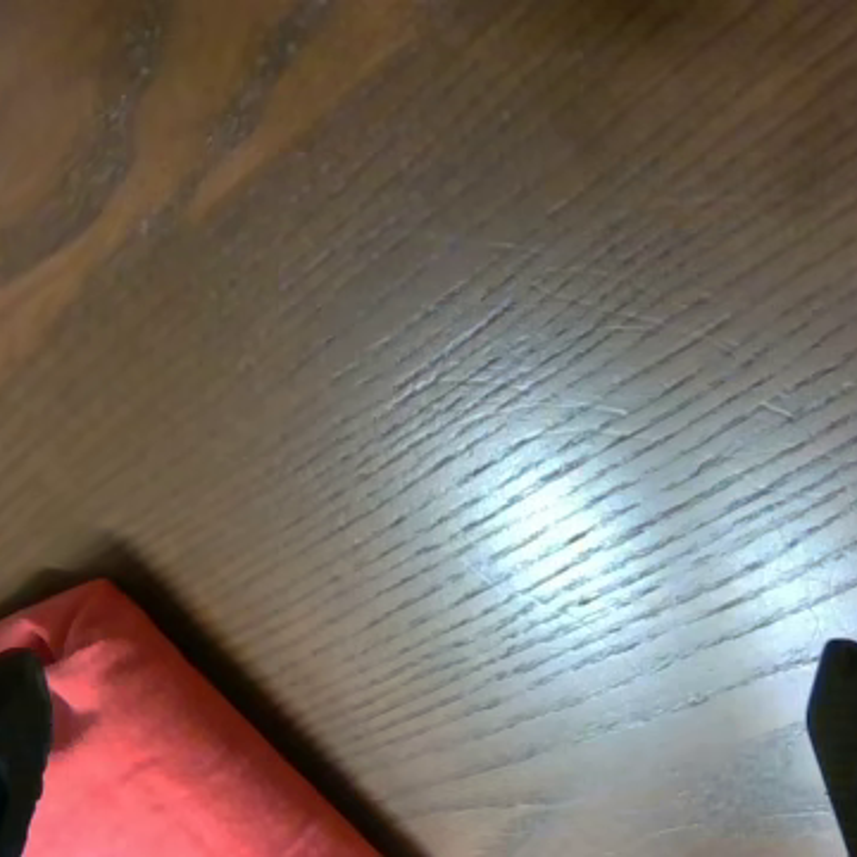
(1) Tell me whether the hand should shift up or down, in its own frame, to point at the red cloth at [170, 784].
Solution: Move down.
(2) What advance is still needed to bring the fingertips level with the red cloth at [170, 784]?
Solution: Approximately 0.074 metres.
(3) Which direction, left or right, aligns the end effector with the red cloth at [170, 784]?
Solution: Left, no doubt.
